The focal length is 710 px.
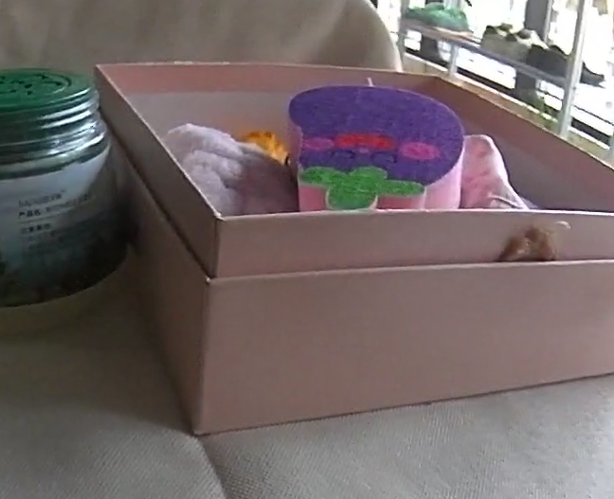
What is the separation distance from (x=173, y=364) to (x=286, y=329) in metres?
0.043

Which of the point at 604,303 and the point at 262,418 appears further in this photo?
the point at 604,303

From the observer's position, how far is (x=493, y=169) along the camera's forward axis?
0.917 feet

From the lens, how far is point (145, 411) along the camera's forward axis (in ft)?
0.666

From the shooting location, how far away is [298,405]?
206 millimetres

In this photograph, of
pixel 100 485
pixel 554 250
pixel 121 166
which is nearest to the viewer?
pixel 100 485

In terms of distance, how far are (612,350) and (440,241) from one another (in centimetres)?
10.9

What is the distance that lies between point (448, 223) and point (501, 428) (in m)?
0.073

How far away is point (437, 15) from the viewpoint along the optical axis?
105.45 inches

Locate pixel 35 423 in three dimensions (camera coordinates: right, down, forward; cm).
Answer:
(-7.8, 5.0, 19.0)

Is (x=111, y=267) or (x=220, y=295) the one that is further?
(x=111, y=267)

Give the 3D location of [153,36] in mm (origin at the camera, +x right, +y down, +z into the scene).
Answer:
(-90, -139, 434)

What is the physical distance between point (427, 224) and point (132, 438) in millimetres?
103

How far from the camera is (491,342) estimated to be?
227mm

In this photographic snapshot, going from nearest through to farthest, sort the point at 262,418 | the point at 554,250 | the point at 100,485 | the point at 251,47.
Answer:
the point at 100,485
the point at 262,418
the point at 554,250
the point at 251,47

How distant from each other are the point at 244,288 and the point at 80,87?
3.85 inches

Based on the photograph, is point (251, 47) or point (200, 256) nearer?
point (200, 256)

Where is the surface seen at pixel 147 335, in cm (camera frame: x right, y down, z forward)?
(-5.5, 2.9, 23.9)

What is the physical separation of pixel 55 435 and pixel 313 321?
80mm

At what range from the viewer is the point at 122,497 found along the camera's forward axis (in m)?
0.170

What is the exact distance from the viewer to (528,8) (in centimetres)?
265.5

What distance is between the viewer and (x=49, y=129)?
209mm

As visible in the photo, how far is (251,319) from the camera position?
0.185 meters
